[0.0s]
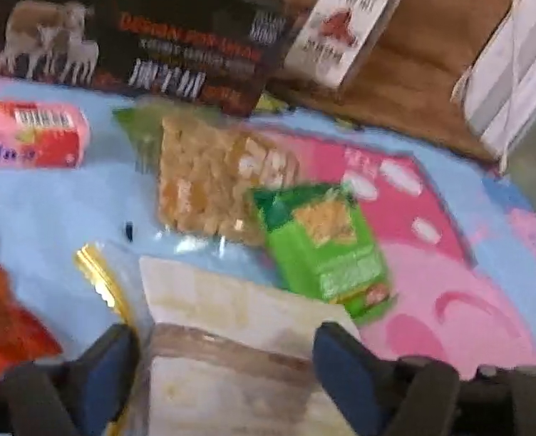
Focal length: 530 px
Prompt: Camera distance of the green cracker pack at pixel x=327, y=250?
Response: 0.242 m

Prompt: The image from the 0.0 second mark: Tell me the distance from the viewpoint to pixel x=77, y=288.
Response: 0.186 m

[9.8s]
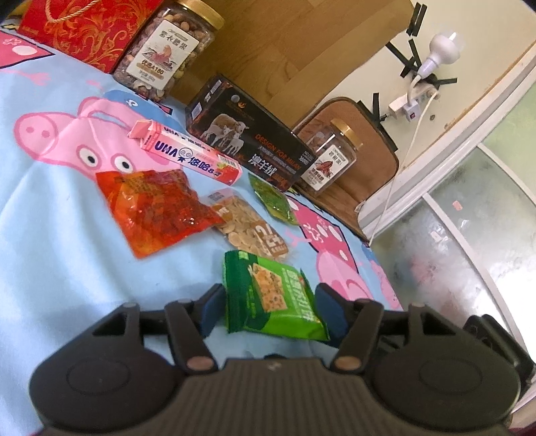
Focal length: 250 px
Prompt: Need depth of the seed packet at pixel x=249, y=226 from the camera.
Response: 0.227 m

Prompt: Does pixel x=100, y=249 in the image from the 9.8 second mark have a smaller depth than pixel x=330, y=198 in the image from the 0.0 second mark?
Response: Yep

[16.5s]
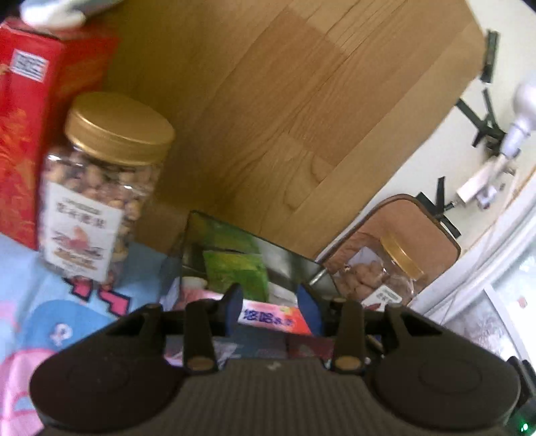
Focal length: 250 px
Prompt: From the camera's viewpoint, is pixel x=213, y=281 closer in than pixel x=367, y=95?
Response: Yep

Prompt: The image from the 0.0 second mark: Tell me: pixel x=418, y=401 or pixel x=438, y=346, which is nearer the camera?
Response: Pixel x=418, y=401

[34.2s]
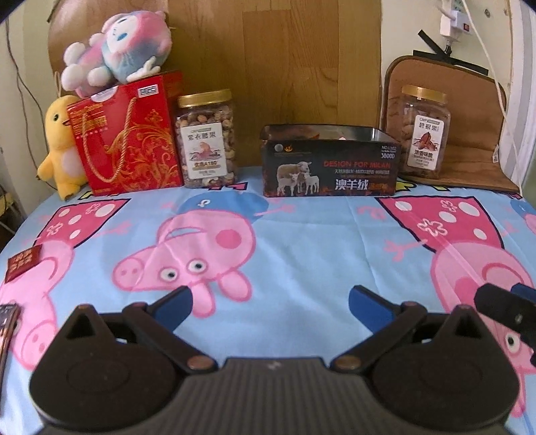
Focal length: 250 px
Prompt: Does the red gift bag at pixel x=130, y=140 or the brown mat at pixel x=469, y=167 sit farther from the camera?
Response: The brown mat

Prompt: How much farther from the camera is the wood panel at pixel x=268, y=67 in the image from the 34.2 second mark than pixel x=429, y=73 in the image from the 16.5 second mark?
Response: 0.165 m

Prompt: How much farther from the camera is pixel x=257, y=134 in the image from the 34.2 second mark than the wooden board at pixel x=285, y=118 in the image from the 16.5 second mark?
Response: 0.210 m

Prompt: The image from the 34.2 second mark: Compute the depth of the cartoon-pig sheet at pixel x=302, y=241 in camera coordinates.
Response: 0.265 m

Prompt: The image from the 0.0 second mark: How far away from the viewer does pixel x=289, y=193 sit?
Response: 0.244 m

